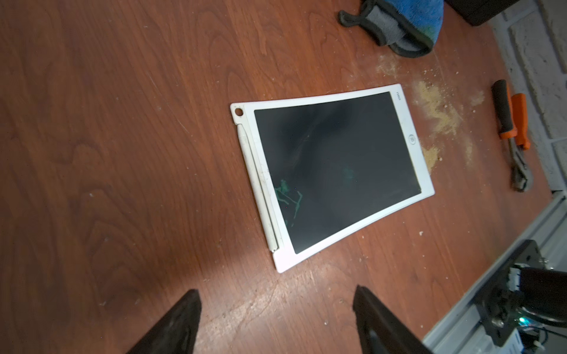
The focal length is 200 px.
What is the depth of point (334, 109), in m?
0.24
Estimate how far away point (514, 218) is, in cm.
36.1
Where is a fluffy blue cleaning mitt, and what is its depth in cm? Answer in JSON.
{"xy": [402, 24], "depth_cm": 27.8}
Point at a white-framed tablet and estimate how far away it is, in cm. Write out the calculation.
Pixel: (335, 161)
Edge pixels: (317, 96), (354, 231)
Span in pixels = sqrt((354 - 317)^2 + (231 - 96)^2) = 140 px
Actual span ≈ 15.3 cm
Depth = focal length * actual span / span in pixels = 200 * 15.3 / 140 = 21.9 cm
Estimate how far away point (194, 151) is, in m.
0.18
